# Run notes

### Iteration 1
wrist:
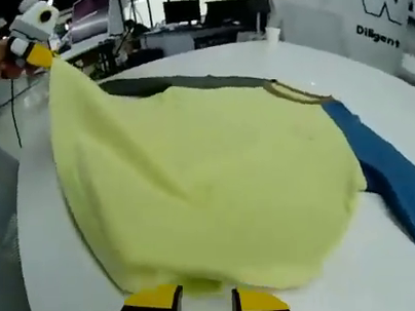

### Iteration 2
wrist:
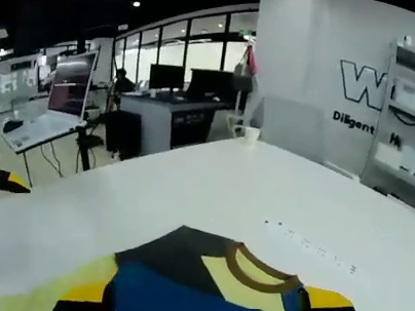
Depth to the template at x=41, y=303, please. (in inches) 7.5 in.
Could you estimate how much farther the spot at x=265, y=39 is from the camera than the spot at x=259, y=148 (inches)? 54.7 in.
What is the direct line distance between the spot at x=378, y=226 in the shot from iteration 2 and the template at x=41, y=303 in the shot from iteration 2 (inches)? 32.4 in.
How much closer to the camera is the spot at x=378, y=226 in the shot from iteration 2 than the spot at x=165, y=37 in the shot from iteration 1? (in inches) 70.1 in.
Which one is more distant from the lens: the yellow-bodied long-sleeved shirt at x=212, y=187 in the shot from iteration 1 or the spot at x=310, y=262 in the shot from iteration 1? The yellow-bodied long-sleeved shirt at x=212, y=187 in the shot from iteration 1.
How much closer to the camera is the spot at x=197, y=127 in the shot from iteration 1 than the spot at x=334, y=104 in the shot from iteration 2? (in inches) 74.6 in.
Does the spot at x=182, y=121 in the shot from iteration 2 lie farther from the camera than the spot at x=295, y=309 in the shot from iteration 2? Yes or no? Yes.
